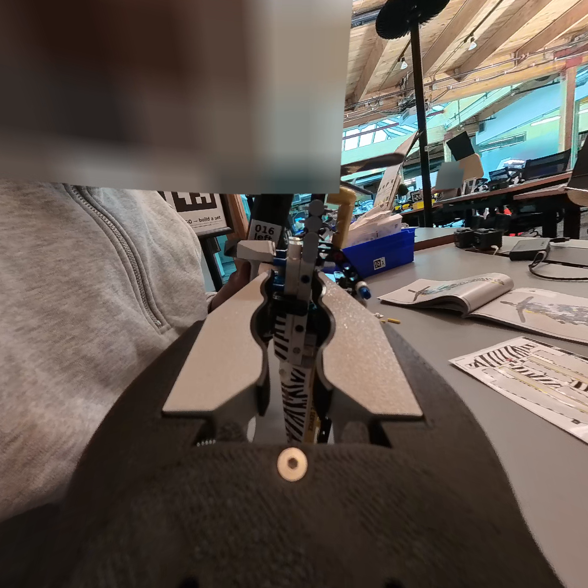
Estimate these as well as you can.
Relative to the camera, the spot at <406, 424> sits at a depth of 6.1 cm.
Measured point to point, the spot at <358, 354> and the spot at <6, 460> are 14.5 cm apart.
Between the spot at <6, 460> and the spot at <157, 353>, the greater distance from the camera belongs to the spot at <157, 353>.
In camera coordinates, the spot at <38, 455> has a depth of 10.8 cm.
